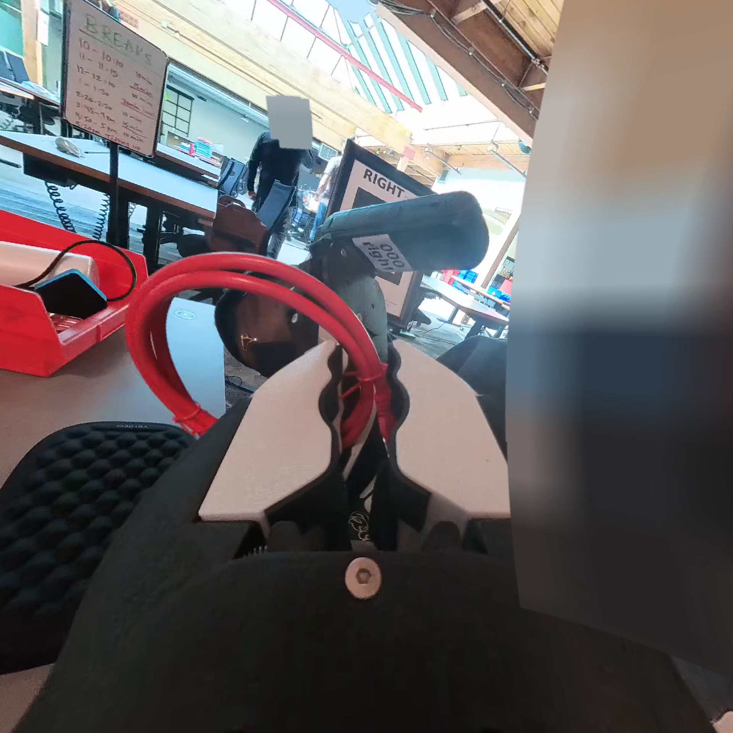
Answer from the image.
What's the camera depth reading for the point at (83, 548)? 8.0 inches
Guess how far the point at (432, 624) is from the lens. 1.7 inches
The point at (247, 410) or the point at (507, 99): which one is farther away from the camera? The point at (507, 99)
depth from camera for the point at (413, 499) 2.8 inches
